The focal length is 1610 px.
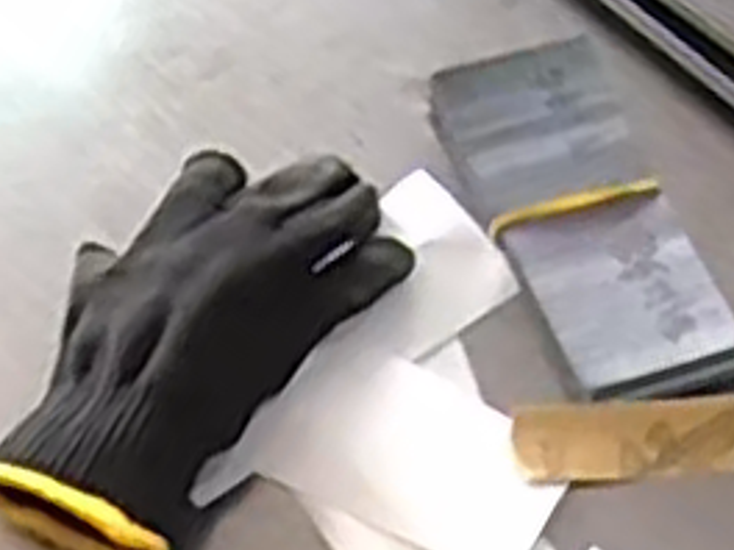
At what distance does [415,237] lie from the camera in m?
0.648

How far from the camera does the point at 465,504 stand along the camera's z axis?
57.5 centimetres

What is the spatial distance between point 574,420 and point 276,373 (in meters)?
0.111

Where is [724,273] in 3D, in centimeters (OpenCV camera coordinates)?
(13.8, -0.1, 63.0)

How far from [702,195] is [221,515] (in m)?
0.231

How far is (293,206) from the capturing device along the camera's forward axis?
24.28 inches

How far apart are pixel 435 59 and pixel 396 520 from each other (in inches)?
8.84

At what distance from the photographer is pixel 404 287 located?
24.68 inches

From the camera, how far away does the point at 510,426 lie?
596 millimetres

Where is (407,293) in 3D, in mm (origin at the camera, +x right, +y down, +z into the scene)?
(16, 7, 626)

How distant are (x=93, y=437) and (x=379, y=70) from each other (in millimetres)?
226

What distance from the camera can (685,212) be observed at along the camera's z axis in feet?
2.121

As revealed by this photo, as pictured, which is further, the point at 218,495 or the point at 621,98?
the point at 621,98

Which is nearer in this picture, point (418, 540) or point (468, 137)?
point (418, 540)

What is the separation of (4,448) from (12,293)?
0.244 feet

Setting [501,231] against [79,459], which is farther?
[501,231]

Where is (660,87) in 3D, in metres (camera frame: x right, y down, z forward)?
(0.122, -0.078, 0.678)

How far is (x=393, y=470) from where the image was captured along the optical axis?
58.3 centimetres

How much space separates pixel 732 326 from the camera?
0.610 metres

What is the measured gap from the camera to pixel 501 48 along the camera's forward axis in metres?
0.700

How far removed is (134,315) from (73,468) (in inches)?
2.40
